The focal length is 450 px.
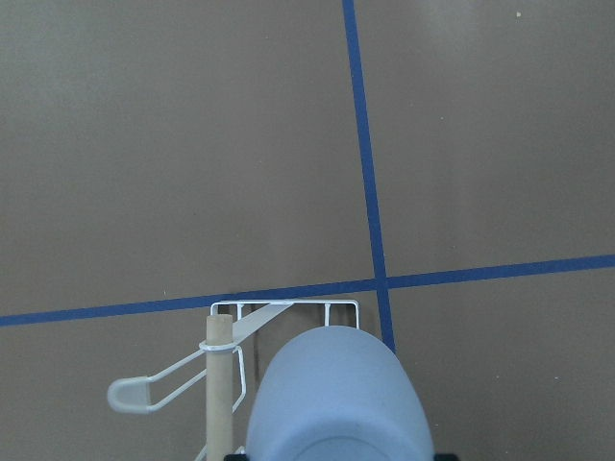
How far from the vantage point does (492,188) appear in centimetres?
37.4

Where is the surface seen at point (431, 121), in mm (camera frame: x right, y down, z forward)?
(107, -95, 383)

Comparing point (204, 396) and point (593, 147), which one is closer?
point (593, 147)

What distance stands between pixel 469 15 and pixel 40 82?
41.6cm

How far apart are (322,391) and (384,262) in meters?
0.242

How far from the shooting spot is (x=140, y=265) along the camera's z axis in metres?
0.427

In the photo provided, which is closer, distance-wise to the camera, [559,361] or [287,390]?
[287,390]

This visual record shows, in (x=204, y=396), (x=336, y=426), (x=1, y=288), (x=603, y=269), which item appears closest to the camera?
(x=336, y=426)

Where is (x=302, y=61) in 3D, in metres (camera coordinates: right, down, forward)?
(-0.005, -0.154, 0.404)

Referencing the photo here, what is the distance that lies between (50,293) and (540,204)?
0.462 meters

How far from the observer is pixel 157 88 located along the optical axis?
16.85 inches

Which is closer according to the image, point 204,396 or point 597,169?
point 597,169

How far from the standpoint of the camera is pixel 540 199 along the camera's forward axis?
1.204 feet

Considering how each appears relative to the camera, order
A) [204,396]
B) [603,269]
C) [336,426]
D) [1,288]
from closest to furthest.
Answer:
[336,426], [603,269], [204,396], [1,288]

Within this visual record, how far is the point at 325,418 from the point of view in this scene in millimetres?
145

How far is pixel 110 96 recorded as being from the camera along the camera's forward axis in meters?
0.436

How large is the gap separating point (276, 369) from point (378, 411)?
0.167ft

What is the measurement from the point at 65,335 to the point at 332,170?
307 millimetres

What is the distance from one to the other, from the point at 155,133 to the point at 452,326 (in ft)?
1.062

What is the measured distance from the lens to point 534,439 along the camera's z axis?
0.364 meters

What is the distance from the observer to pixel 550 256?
0.365m

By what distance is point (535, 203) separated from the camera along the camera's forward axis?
36.8 cm

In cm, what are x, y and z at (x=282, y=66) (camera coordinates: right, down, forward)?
(-2.2, -15.1, 40.7)
